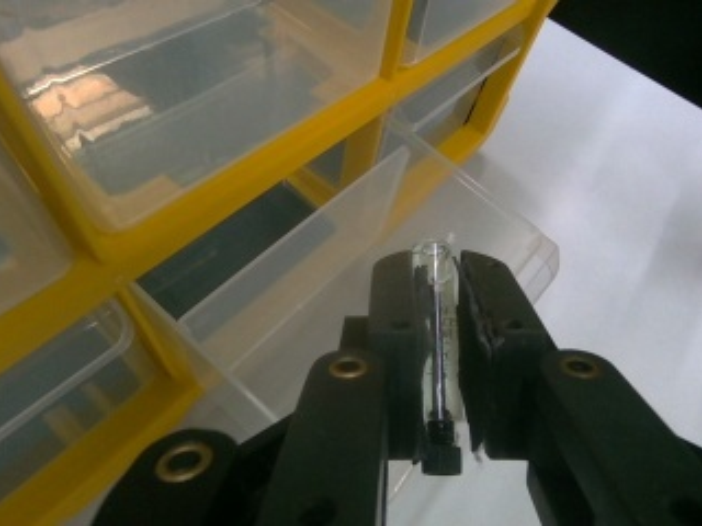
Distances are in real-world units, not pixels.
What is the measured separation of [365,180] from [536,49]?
1.119 ft

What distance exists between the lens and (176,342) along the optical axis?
149 millimetres

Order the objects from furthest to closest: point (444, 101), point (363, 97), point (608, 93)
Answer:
point (608, 93) → point (444, 101) → point (363, 97)

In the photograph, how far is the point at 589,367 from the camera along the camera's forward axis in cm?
6.8

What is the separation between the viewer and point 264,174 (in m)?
0.159

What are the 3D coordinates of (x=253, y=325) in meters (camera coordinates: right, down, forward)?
(-0.039, 0.026, 0.198)

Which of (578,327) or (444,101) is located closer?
(444,101)

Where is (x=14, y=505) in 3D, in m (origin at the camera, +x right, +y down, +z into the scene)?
(-0.121, 0.087, 0.181)

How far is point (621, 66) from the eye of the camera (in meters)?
0.437

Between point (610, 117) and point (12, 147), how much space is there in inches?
16.82

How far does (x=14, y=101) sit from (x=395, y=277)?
75mm

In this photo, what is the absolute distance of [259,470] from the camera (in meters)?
0.066

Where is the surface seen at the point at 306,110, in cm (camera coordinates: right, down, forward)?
(-1.5, -5.3, 16.6)

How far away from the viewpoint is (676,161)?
0.374 m

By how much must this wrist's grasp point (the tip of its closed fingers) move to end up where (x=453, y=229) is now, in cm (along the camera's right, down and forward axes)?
(4.7, -3.0, 19.3)

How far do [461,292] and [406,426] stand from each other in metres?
0.028

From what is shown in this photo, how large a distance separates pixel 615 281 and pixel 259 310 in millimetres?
239

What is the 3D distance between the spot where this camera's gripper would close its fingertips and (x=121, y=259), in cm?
8.3

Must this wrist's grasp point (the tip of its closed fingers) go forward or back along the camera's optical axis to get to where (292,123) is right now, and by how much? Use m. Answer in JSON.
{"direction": "forward", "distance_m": 0.052}

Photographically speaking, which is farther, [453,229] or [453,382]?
[453,229]

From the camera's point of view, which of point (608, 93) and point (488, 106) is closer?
point (488, 106)

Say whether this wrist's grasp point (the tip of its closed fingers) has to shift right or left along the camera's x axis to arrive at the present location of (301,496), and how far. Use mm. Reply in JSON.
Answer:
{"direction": "left", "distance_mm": 24}

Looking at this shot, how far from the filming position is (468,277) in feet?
0.303

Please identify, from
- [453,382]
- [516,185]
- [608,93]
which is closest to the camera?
[453,382]

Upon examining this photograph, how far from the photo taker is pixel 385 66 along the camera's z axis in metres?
0.183

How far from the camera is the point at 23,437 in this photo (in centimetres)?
16.7

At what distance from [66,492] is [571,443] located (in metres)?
0.195
